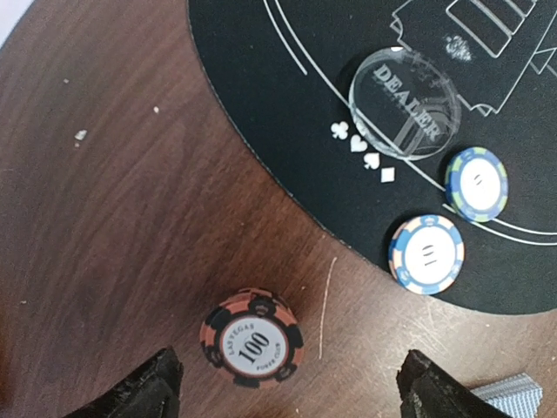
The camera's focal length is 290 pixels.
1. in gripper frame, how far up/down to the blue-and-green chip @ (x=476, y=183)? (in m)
0.049 m up
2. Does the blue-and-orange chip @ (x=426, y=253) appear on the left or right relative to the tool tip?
Right
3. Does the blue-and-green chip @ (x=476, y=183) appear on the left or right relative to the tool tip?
Right
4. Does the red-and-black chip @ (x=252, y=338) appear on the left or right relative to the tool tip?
Left
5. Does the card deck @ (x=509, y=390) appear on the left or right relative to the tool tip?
Right
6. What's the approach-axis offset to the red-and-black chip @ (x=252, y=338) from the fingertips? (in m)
0.017 m
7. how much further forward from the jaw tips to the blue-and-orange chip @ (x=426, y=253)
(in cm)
5.0 cm
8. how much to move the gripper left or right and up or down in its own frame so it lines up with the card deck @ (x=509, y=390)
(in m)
0.142 m right / 0.067 m down
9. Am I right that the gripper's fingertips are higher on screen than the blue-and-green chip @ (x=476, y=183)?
No
